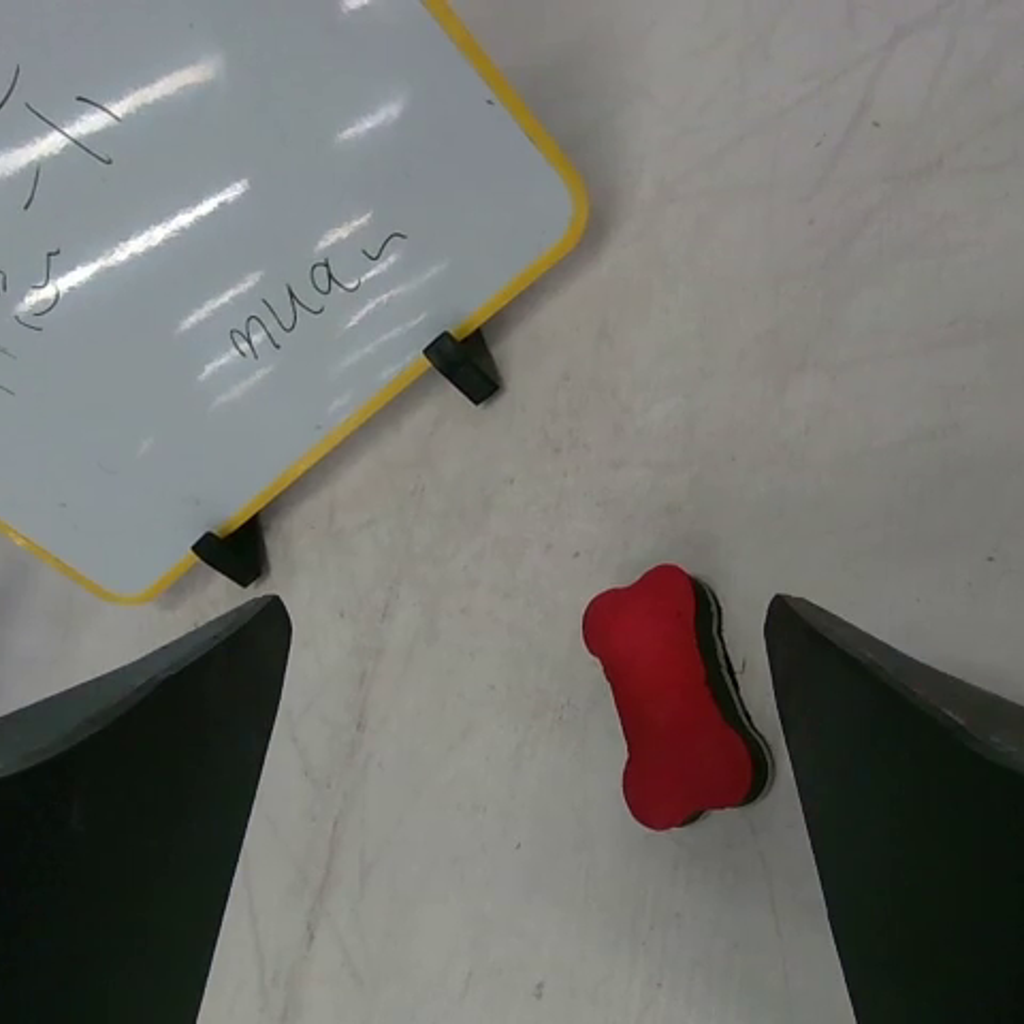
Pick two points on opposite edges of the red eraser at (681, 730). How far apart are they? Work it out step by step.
Physical size ≈ 6.6 cm
Edge pixels: (633, 585), (708, 810)
Size in pixels = √((708 - 633)² + (810 - 585)²) = 237 px
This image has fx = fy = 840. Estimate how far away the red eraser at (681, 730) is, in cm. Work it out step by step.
Depth = focal length · physical size / size in pixels = 840 · 6.6 / 237 = 23.4 cm
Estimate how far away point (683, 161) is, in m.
0.313
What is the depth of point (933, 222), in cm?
24.8
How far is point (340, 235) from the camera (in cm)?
30.4
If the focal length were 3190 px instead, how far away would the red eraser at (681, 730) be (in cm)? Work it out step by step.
Depth = focal length · physical size / size in pixels = 3190 · 6.6 / 237 = 88.8 cm
